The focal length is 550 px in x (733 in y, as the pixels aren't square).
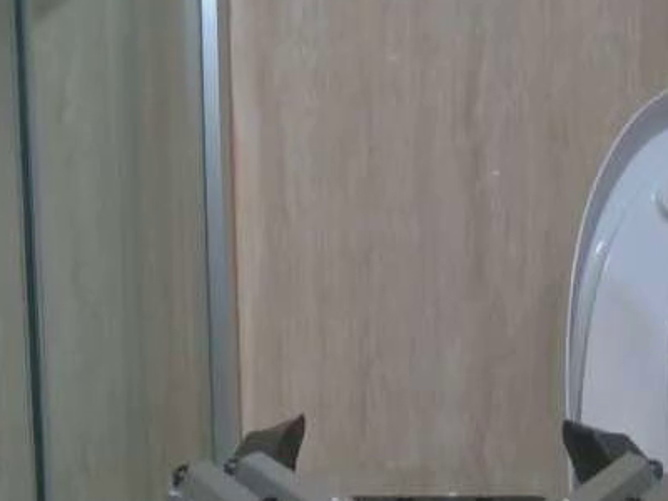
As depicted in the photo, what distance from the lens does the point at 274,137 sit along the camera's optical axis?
826 mm

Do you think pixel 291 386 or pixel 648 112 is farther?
pixel 291 386

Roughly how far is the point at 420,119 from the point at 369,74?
0.09 metres

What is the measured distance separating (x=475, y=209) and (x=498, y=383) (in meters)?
0.20

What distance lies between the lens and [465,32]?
30.65 inches

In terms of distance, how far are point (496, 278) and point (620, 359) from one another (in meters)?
0.32

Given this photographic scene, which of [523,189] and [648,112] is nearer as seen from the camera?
[648,112]

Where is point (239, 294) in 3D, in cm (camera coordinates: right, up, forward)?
(-13.8, -4.9, 83.3)

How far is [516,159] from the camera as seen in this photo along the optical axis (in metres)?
0.78

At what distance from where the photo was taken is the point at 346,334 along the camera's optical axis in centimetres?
80.9

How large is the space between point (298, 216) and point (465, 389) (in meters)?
0.32

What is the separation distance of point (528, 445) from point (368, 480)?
242 millimetres

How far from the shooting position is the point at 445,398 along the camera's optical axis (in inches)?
30.86

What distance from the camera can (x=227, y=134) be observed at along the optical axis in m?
0.81

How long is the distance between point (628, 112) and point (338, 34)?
1.448 feet

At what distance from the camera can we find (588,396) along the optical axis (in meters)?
0.47

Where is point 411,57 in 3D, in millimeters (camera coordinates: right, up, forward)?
(114, 214, 792)

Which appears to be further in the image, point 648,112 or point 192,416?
point 192,416

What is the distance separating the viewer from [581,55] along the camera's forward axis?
759 millimetres

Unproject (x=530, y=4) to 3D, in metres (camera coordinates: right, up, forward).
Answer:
(0.287, 0.273, 0.763)

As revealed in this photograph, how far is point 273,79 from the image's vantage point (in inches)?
32.35
